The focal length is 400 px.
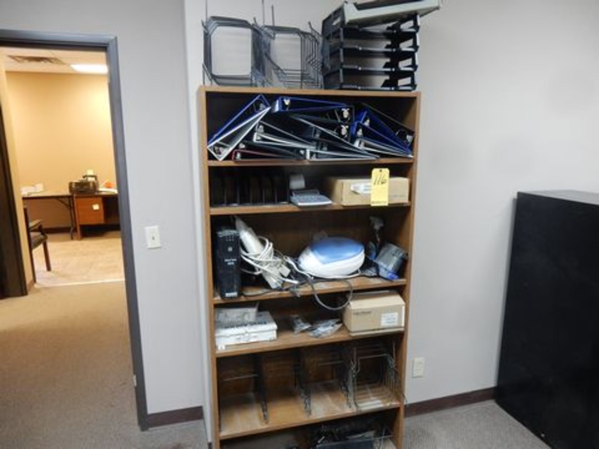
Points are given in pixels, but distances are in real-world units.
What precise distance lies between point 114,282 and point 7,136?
5.59 feet

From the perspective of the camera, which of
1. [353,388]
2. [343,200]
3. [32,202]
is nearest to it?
[343,200]

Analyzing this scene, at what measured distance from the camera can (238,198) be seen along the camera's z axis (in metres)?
1.62

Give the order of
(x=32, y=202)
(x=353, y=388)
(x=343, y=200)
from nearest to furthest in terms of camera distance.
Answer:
(x=343, y=200) < (x=353, y=388) < (x=32, y=202)

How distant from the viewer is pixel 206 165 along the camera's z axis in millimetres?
1444

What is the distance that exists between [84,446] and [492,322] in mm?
2313

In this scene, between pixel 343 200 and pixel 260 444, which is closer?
pixel 343 200

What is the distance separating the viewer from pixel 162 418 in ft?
7.18

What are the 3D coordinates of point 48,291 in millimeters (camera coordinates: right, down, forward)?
(-2531, 674, 4012)

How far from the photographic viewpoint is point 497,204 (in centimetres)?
217

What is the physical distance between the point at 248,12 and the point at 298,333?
138cm

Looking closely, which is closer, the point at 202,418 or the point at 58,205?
the point at 202,418

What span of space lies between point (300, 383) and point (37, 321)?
2.66m

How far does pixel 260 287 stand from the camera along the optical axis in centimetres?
165

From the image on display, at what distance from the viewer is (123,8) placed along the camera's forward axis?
1783 mm

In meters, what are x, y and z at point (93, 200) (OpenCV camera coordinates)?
(-3.03, -0.36, 5.86)

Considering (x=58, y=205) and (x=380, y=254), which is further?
(x=58, y=205)

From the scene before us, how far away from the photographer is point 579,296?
1852mm

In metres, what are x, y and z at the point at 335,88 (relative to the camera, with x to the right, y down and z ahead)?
(0.14, -0.54, 1.58)

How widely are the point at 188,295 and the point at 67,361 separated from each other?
140 centimetres

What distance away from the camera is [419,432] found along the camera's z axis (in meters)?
2.15

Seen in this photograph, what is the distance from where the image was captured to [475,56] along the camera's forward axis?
6.46ft

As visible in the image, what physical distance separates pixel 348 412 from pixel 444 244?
0.98m
